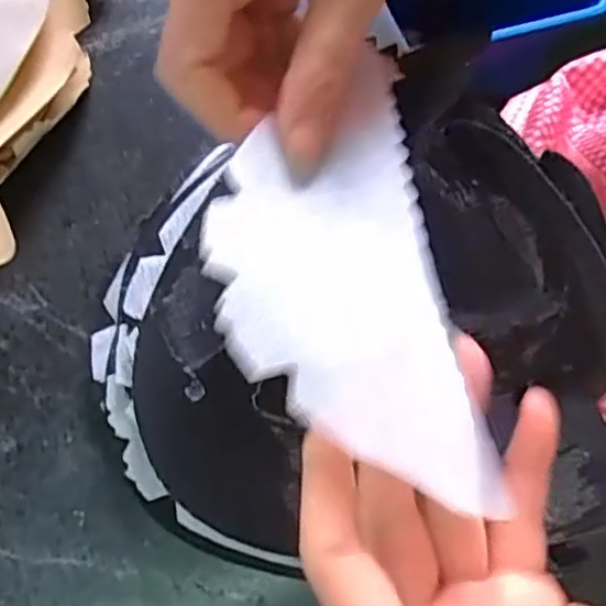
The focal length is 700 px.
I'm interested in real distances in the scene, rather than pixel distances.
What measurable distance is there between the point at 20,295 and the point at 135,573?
12.5 centimetres

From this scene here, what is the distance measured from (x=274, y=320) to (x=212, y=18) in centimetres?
9.0

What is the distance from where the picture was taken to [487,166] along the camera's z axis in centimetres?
24.3

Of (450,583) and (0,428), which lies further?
(0,428)

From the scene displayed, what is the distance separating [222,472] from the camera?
0.860ft

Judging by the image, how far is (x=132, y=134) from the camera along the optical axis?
31.8 cm

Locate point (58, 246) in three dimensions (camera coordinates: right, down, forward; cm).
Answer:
(-11.1, -2.6, 30.6)

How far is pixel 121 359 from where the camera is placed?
0.916 feet

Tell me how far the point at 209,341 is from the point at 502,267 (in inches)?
4.33

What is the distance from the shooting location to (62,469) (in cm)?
29.1

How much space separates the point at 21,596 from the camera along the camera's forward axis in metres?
0.282

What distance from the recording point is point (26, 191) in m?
0.308

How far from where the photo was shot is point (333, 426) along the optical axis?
0.619ft

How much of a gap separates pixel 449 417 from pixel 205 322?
10.4cm

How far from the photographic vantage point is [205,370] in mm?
270

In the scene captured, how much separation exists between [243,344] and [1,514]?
0.167 metres

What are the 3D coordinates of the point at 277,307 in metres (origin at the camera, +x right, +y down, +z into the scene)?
(-0.008, 0.001, 0.191)

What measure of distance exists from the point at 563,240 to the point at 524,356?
0.146ft

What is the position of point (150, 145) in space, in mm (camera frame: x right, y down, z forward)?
(-73, -75, 319)
